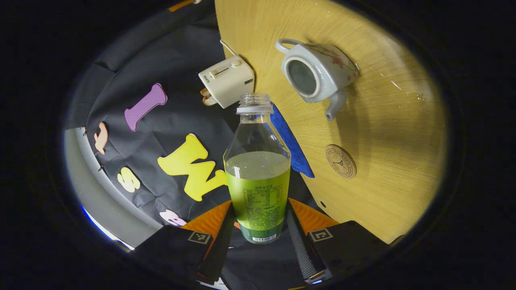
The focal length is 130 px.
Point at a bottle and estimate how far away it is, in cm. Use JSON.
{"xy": [256, 154], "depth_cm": 9.1}
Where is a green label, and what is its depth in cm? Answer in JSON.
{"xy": [259, 195], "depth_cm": 8.9}
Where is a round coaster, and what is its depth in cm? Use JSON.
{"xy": [339, 158], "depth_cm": 25.7}
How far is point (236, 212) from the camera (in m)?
0.11
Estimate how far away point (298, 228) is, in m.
0.08
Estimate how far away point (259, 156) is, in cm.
9.1
